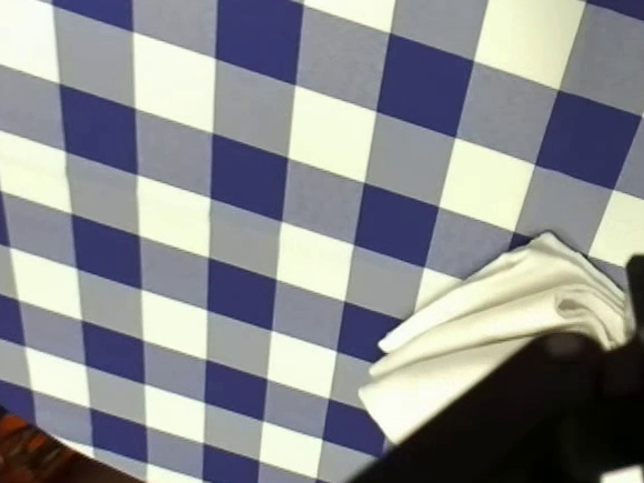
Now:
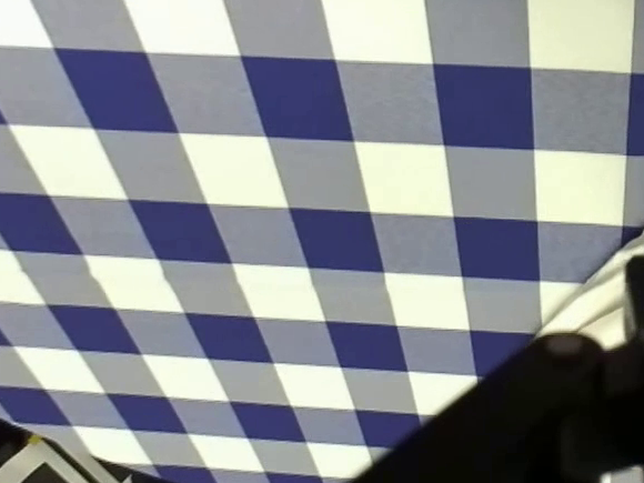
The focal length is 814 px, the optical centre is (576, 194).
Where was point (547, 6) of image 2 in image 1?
[504, 10]
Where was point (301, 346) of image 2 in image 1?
[175, 279]
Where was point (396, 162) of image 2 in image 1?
[328, 116]
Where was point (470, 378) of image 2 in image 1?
[329, 351]
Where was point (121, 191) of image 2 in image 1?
[55, 73]
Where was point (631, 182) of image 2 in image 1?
[532, 191]
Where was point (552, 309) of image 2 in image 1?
[428, 297]
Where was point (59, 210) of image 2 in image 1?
out of view
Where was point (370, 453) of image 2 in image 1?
[206, 412]
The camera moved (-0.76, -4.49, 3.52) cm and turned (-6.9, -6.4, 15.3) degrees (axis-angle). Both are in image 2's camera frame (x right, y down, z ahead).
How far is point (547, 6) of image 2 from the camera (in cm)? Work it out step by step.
In image 1: (504, 10)
Lens distortion: small
Without the rotation = (504, 10) rotated by (6.9, 6.4, -15.3) degrees = (533, -79)
Shift in y = -79 - 6 = -85 px
Pixels from centre = -79 - 194 = -273 px
Depth = (focal length * move down - pixels from centre * move ahead) / shift = (814 * (-4.49) - (-273) * 3.52) / (-85) = (-3654.86 - (-960.96)) / (-85) = -2693.9 / (-85) = 31.7 cm
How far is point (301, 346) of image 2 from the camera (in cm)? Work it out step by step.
In image 1: (175, 279)
Lens distortion: small
Without the rotation = (175, 279) rotated by (6.9, 6.4, -15.3) degrees = (307, 265)
Shift in y = 265 - 346 = -81 px
Pixels from centre = 265 - 194 = 71 px
Depth = (focal length * move down - pixels from centre * move ahead) / shift = (814 * (-4.49) - 71 * 3.52) / (-81) = (-3654.86 - 249.92) / (-81) = -3904.78 / (-81) = 48.2 cm
